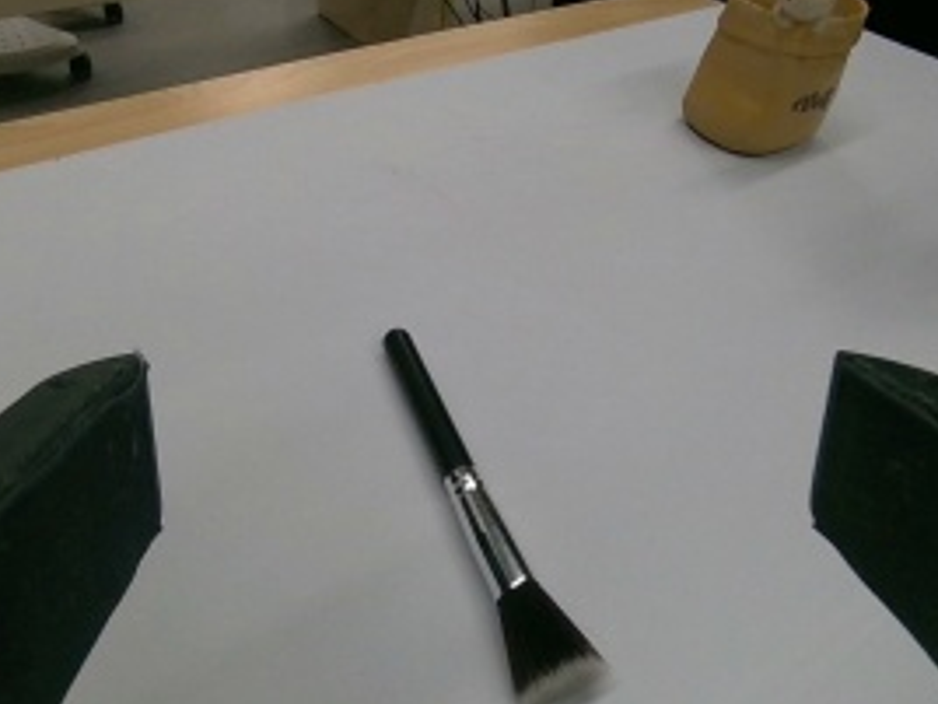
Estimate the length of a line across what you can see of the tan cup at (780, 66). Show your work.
Actual span ≈ 7.4 cm
Edges: (714, 37), (836, 91)
Span in pixels = sqrt((836 - 714)^2 + (91 - 37)^2) = 133 px
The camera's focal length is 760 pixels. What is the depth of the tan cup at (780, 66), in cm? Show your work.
Distance = focal length * actual span / span in pixels = 760 * 7.4 / 133 = 42.3 cm
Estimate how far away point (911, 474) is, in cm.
8.1
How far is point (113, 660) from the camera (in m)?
0.211
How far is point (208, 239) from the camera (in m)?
0.357
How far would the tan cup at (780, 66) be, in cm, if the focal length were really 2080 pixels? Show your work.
Distance = focal length * actual span / span in pixels = 2080 * 7.4 / 133 = 115.7 cm
